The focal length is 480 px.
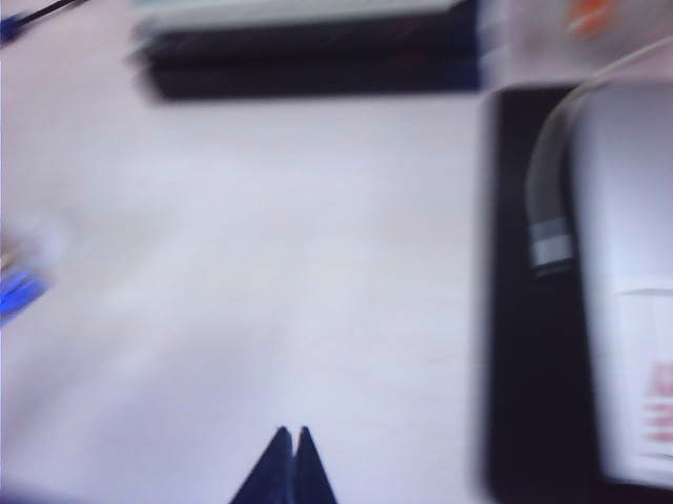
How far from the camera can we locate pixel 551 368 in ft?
0.824

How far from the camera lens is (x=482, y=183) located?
0.318 m

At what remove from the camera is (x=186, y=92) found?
1.374 ft

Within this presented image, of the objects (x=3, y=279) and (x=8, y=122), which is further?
(x=8, y=122)

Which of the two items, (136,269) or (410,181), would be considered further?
(136,269)

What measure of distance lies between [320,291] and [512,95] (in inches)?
7.68

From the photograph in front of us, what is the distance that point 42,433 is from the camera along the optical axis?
31.6cm

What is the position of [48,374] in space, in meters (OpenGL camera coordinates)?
(-0.205, -0.087, -0.335)

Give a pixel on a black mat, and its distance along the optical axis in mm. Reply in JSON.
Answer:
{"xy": [531, 316], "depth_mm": 266}

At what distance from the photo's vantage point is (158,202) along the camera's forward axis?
0.383 m

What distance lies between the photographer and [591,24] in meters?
0.288

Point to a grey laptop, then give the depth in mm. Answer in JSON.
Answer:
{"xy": [631, 285], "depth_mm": 241}

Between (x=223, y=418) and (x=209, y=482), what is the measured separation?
0.035 metres

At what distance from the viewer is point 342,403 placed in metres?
0.275

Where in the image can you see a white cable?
(552, 189)

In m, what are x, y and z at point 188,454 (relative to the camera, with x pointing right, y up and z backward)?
(-0.091, -0.121, -0.284)

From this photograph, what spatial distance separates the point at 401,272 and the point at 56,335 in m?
0.254

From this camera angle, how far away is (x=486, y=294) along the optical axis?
28.1 cm

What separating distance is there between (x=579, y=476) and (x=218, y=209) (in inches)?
11.18

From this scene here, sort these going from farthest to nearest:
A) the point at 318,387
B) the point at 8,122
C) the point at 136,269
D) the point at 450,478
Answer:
the point at 8,122, the point at 136,269, the point at 318,387, the point at 450,478
